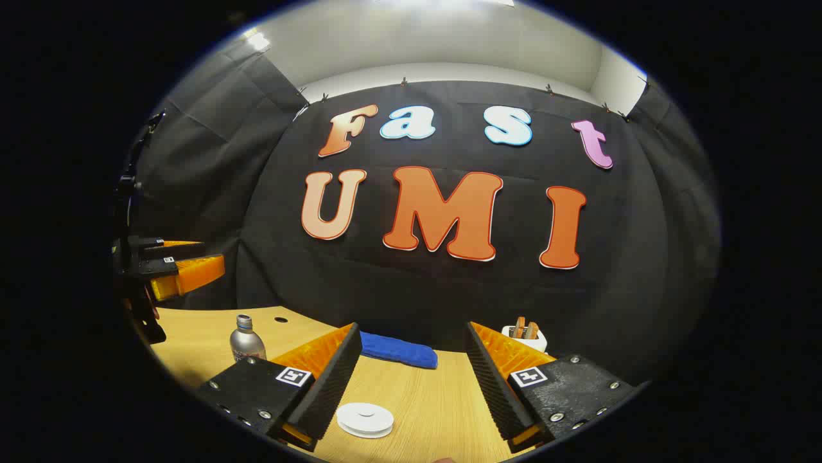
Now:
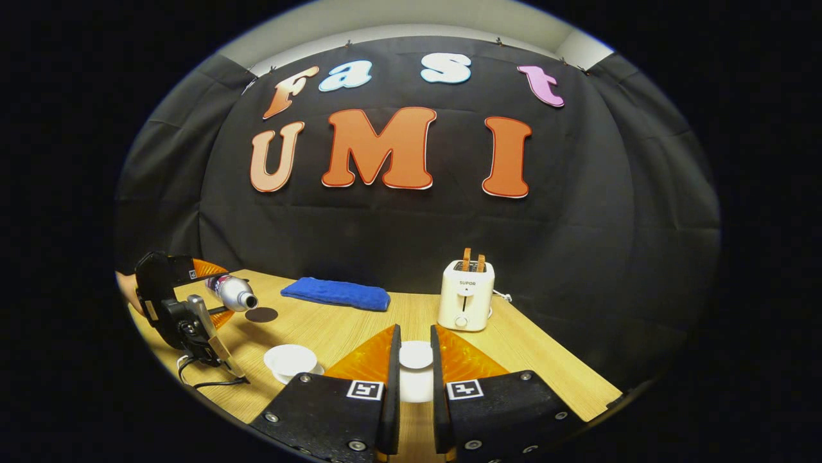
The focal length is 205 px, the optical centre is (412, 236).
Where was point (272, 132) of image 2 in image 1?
[329, 175]
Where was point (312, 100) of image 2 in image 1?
[373, 146]
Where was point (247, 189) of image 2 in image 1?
[297, 229]
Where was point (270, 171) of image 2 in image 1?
[325, 217]
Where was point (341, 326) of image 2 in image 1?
[395, 382]
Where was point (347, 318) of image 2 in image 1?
[398, 374]
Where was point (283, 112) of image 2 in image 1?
[341, 154]
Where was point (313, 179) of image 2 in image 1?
[371, 235]
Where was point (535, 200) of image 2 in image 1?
[583, 269]
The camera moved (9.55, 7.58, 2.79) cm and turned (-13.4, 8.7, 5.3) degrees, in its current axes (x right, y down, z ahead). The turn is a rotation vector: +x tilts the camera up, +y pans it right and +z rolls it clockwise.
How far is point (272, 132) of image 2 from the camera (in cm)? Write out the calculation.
Same point in image 1: (329, 175)
Lens distortion: too large to triangulate
Estimated depth ≈ 61.1 cm
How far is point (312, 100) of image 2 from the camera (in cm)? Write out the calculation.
Same point in image 1: (373, 146)
Lens distortion: too large to triangulate
Estimated depth ≈ 58.5 cm
